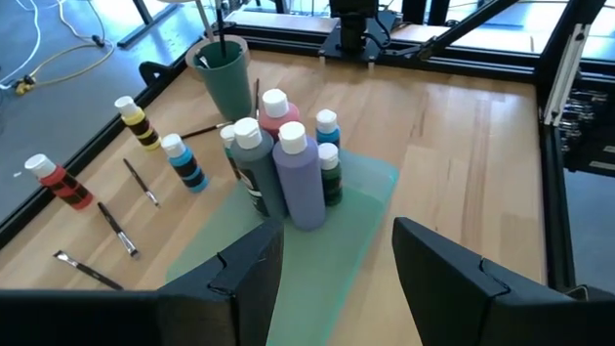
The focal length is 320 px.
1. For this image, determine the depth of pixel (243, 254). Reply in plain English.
It's about 75 millimeters away.
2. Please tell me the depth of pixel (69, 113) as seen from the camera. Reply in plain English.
Around 2121 millimeters.
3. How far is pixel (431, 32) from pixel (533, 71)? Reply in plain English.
Close to 226 millimeters.
